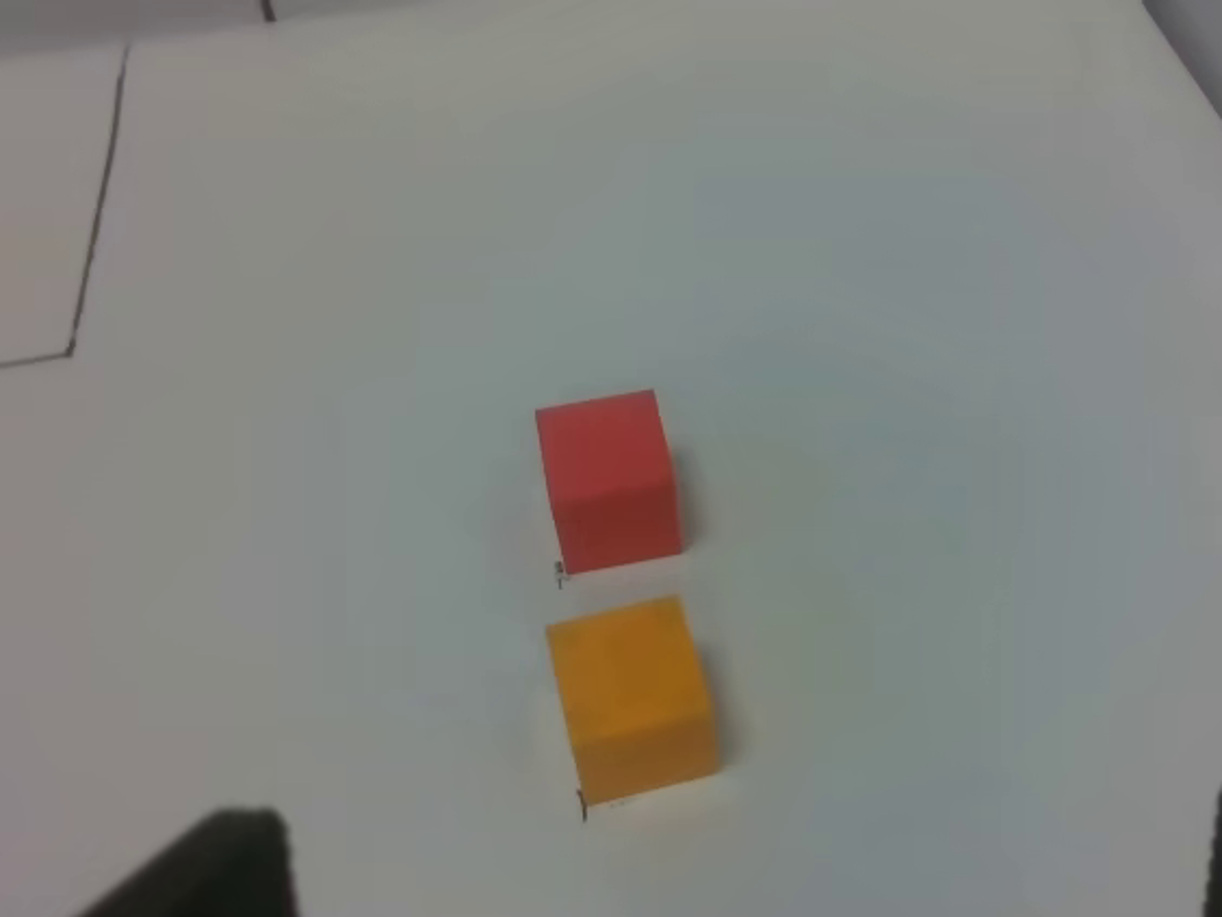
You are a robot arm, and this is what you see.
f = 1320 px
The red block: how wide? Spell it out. Four centimetres
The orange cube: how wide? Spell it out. Four centimetres
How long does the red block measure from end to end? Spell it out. Six centimetres
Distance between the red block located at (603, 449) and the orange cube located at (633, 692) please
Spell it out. Nine centimetres
